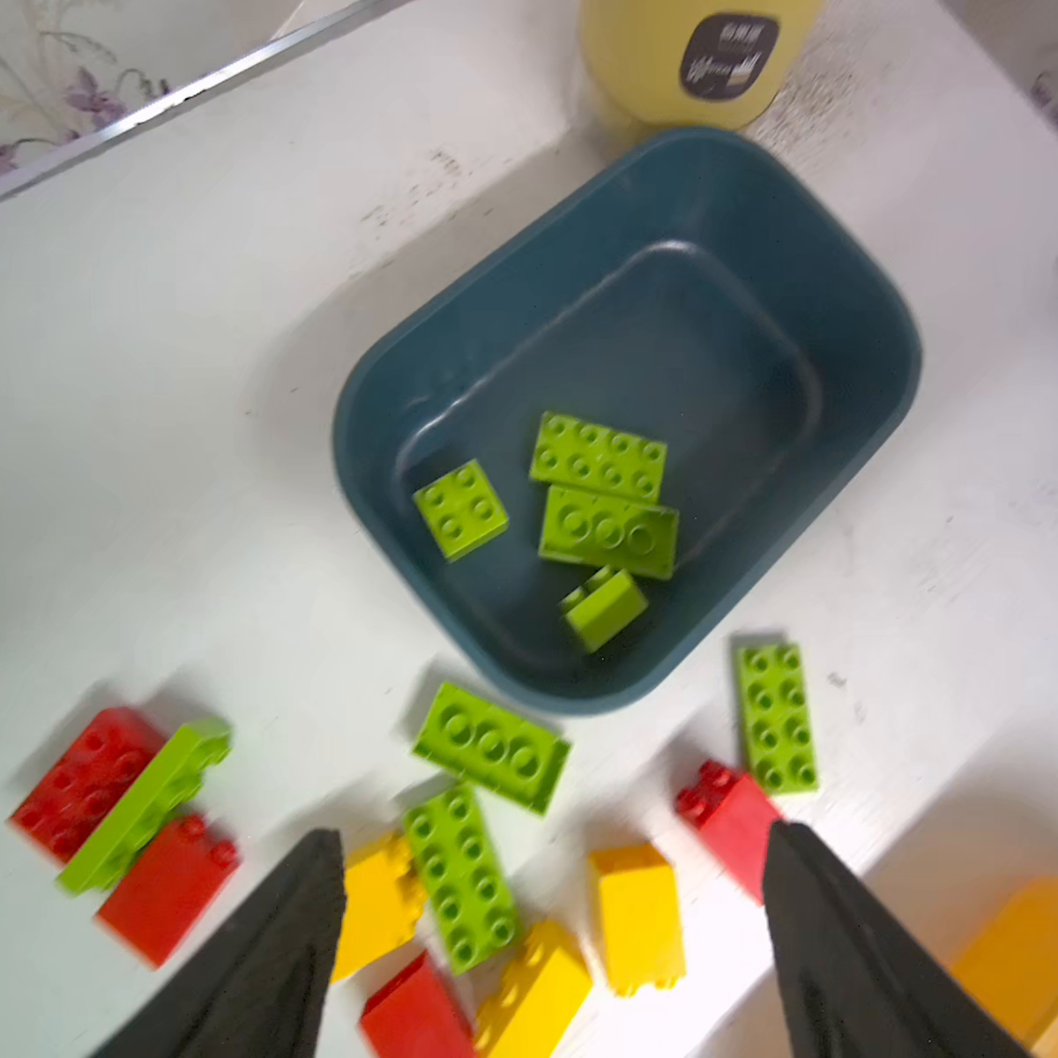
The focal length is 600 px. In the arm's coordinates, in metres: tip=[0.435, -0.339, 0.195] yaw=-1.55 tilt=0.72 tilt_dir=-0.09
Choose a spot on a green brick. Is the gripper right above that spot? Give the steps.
Green brick: at (486, 743)
Spot straight below the gripper: (516, 749)
Gap right in the image ≈ -0.013 m
Gap up in the image ≈ 0.003 m
Image right, in the arm's axes = (cos(yaw), sin(yaw)) = (cos(-1.55), sin(-1.55)) = (0.021, -1.000)
Image up, in the arm's axes = (-sin(yaw), cos(yaw)) = (1.000, 0.021)
Move = gap right · image right + gap up · image up = -0.013 · (0.021, -1.000) + 0.003 · (1.000, 0.021) = (0.003, 0.013) m
New position = tip + move = (0.435, -0.339) + (0.003, 0.013) = (0.438, -0.326) m
Length of the move = √(0.003² + 0.013²) = 0.013 m
Lined up (within 0.02 m)? 0.013 < 0.02, so yes
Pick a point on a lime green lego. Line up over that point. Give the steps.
Lime green lego: at (609, 600)
Spot straight below the gripper: (516, 749)
Gap right in the image ≈ 0.039 m
Gap up in the image ≈ 0.058 m
Image right, in the arm's axes = (cos(yaw), sin(yaw)) = (cos(-1.55), sin(-1.55)) = (0.021, -1.000)
Image up, in the arm's axes = (-sin(yaw), cos(yaw)) = (1.000, 0.021)
Move = gap right · image right + gap up · image up = 0.039 · (0.021, -1.000) + 0.058 · (1.000, 0.021) = (0.059, -0.038) m
New position = tip + move = (0.435, -0.339) + (0.059, -0.038) = (0.494, -0.377) m
Length of the move = √(0.059² + (-0.038)²) = 0.070 m
Already lined up (within 0.02 m)? 0.070 ≥ 0.02, so no
